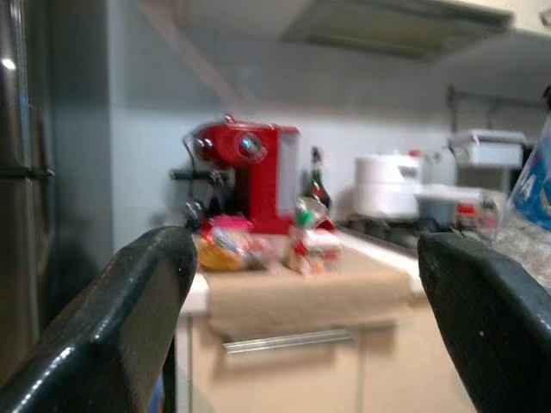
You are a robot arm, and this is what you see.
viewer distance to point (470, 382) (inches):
3
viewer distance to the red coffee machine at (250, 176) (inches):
34
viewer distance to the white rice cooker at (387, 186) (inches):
37
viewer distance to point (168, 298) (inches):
3
